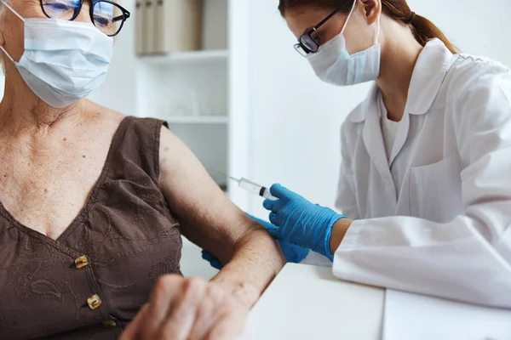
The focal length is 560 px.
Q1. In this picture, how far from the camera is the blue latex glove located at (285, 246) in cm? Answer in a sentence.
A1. The camera is 98.5 cm from the blue latex glove located at (285, 246).

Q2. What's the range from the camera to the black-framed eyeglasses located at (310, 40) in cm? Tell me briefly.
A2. Looks like 100.0 cm.

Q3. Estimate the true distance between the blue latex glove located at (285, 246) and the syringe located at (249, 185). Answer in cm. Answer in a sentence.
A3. My estimate is 13.5 cm.

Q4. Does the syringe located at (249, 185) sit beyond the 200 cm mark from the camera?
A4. no

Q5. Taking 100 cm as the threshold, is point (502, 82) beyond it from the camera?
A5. no

